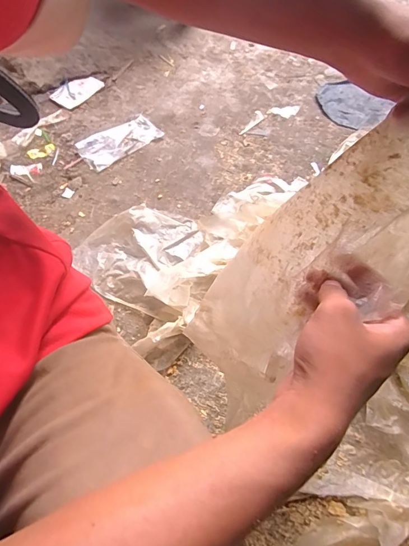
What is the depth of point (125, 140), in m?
1.031
